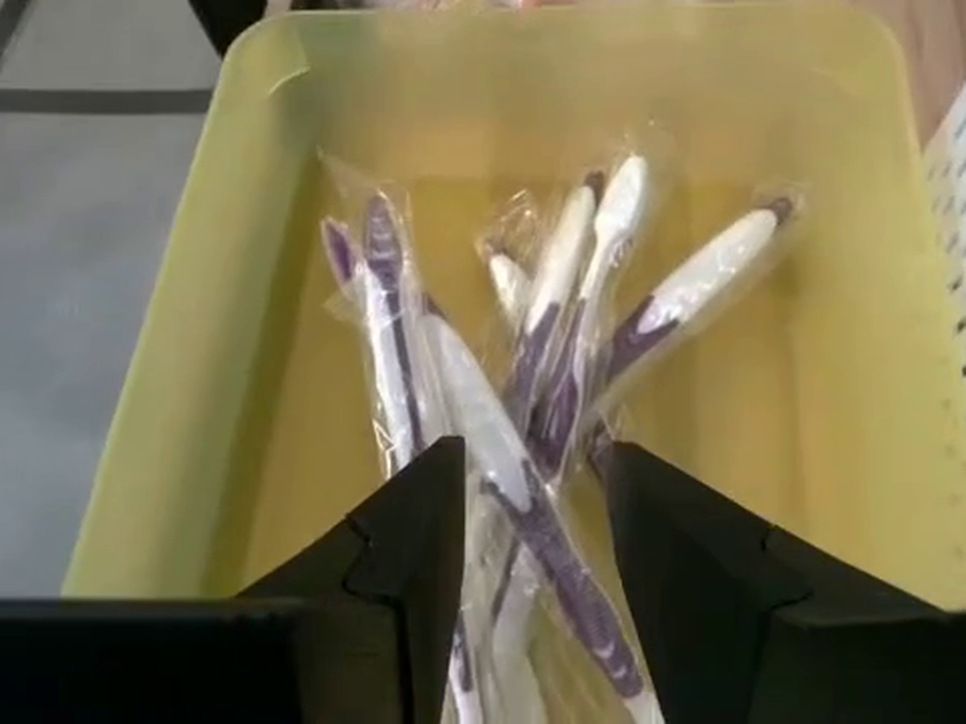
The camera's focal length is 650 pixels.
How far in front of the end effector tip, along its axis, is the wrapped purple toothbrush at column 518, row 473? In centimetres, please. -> Approximately 5 centimetres
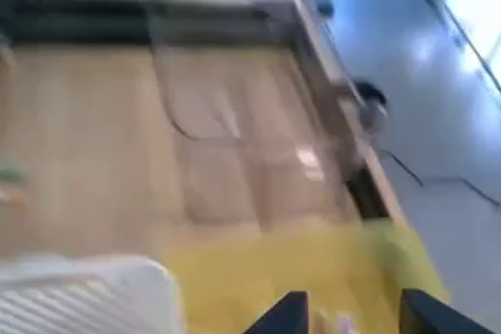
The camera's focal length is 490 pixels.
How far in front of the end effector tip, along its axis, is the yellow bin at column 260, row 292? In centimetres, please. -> Approximately 25 centimetres
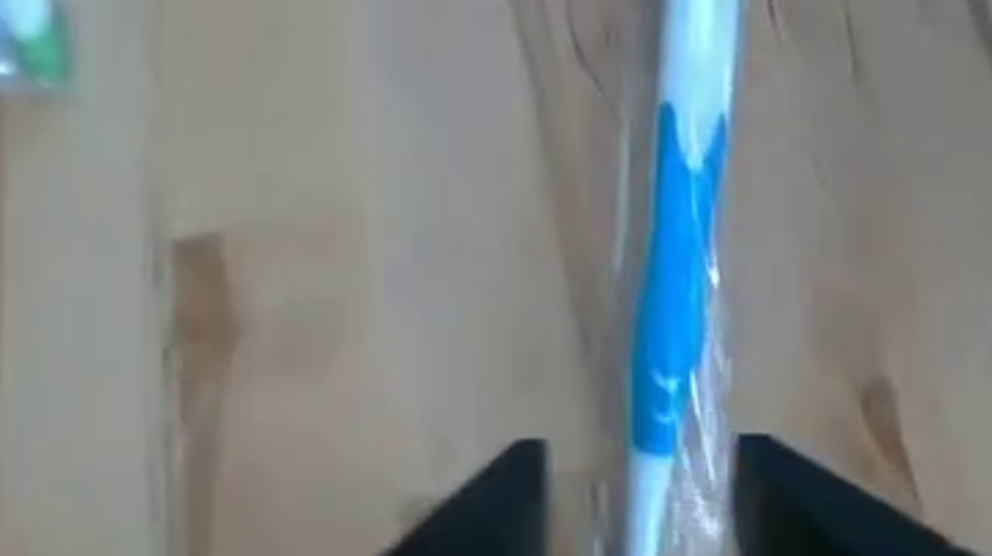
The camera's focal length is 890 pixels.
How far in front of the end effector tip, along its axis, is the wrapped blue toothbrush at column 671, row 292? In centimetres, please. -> Approximately 4 centimetres
